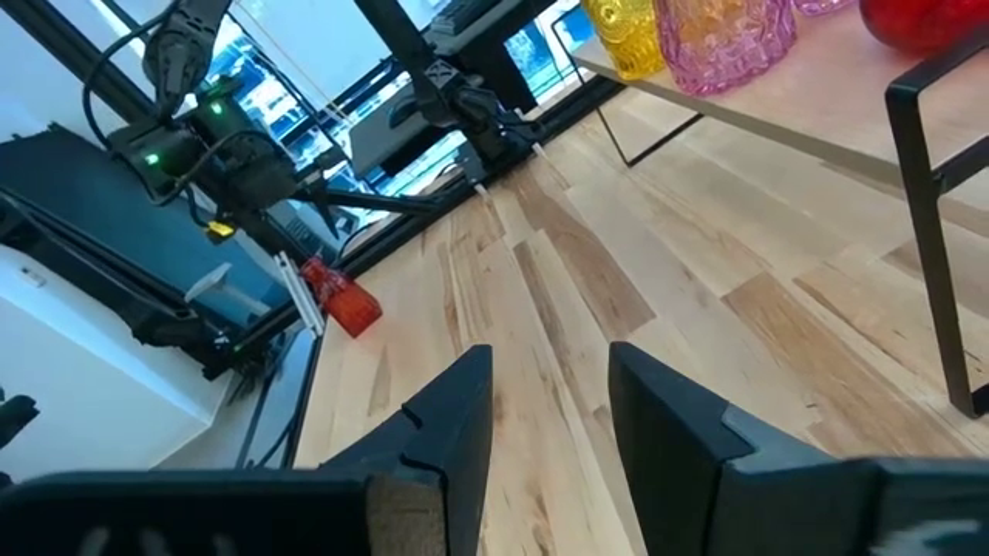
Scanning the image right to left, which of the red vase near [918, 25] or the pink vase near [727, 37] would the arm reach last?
the pink vase
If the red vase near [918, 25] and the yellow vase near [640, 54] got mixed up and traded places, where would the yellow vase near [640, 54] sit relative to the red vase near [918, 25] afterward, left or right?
right
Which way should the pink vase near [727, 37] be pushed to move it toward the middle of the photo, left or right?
left
